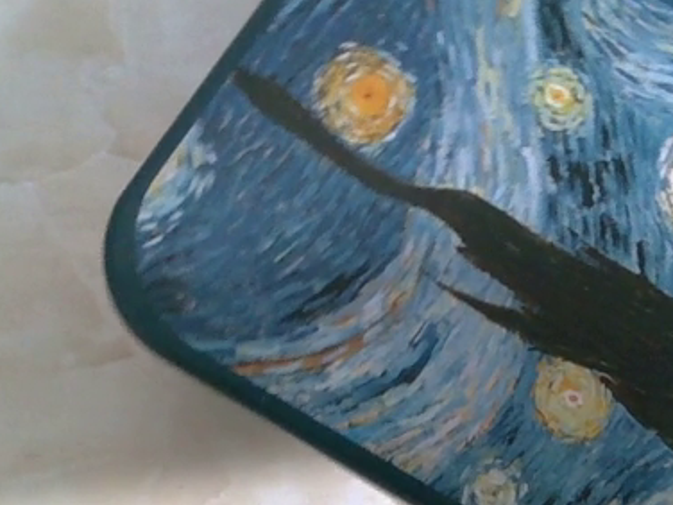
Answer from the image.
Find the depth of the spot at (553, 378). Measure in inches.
About 3.4 in
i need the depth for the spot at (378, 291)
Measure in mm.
About 85 mm
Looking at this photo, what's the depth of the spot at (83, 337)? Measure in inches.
About 6.0 in
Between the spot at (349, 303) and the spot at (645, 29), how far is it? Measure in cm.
About 5.8 cm
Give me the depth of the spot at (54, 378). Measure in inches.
About 5.9 in
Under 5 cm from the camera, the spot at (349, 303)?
No
